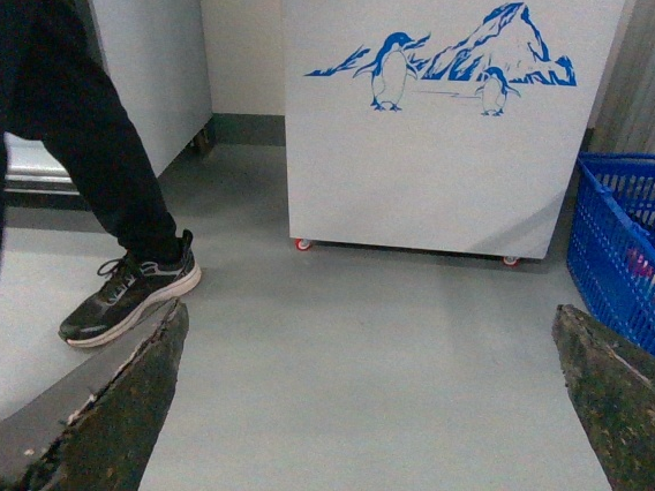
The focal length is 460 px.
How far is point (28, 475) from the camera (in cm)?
5.6
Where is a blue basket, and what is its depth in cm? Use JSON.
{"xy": [632, 257], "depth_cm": 74.0}
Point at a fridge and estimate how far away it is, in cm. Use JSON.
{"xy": [445, 59], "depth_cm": 74.2}
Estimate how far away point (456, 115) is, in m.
0.79
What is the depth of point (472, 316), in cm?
85.6
